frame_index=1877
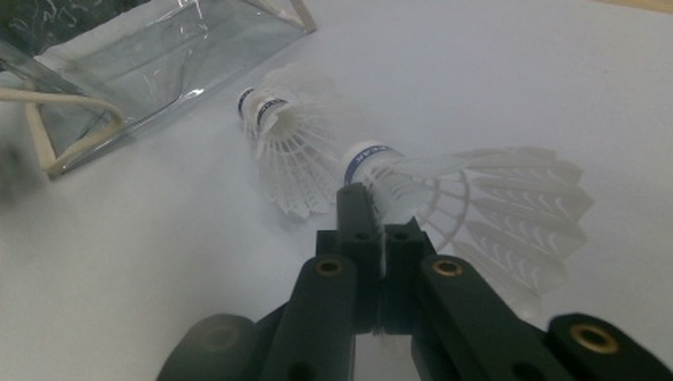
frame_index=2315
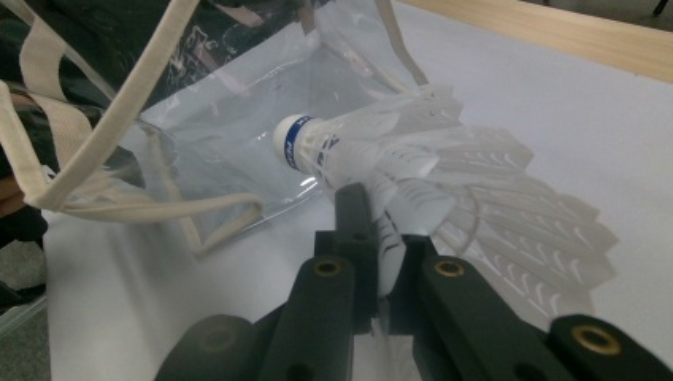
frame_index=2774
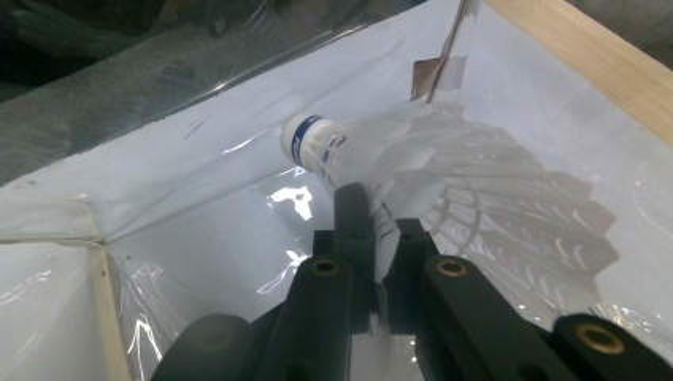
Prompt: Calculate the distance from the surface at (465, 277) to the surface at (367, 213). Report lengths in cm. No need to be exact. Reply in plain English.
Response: I'd say 3 cm.

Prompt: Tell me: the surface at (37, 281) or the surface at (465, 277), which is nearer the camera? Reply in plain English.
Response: Looks like the surface at (465, 277).

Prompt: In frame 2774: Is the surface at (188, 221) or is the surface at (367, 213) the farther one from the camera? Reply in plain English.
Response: I think the surface at (188, 221).

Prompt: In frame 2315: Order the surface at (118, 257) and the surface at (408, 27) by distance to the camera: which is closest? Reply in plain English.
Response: That's the surface at (118, 257).

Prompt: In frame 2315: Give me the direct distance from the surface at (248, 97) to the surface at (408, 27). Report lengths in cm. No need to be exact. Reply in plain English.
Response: I get 21 cm.

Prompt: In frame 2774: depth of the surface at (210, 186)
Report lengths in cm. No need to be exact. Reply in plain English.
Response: Maybe 23 cm.

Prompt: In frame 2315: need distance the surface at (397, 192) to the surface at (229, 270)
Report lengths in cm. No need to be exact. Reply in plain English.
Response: Just about 20 cm.

